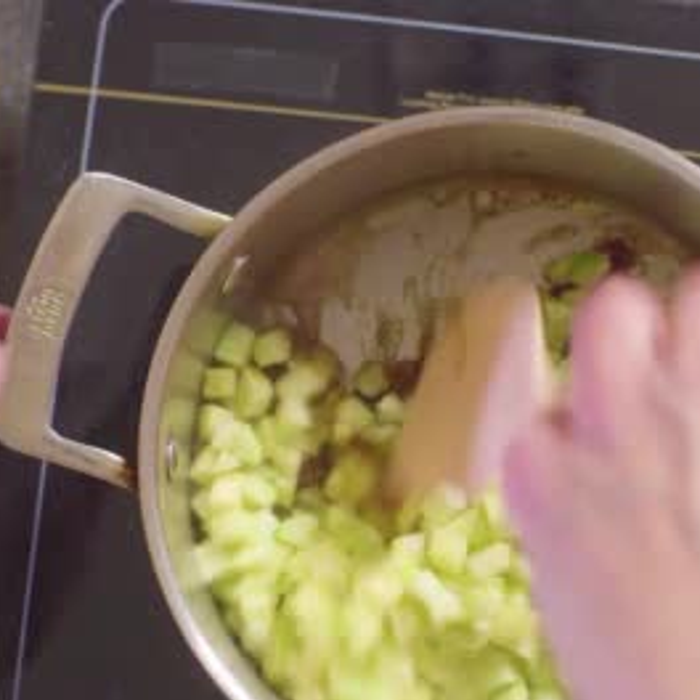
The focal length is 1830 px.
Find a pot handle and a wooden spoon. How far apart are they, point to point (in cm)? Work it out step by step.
Pot handle: at (59, 314), depth ≈ 58.8 cm
Wooden spoon: at (473, 393), depth ≈ 64.3 cm
Gap in the image plane ≈ 13.6 cm
Depth gap = 64.3 − 58.8 = 5.5 cm
Straight-line distance = √(gap in the image plane² + depth gap²) = √(13.6² + 5.5²) = 14.7 cm
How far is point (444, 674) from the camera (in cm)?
64.1
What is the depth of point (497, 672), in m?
0.639
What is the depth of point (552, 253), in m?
0.690
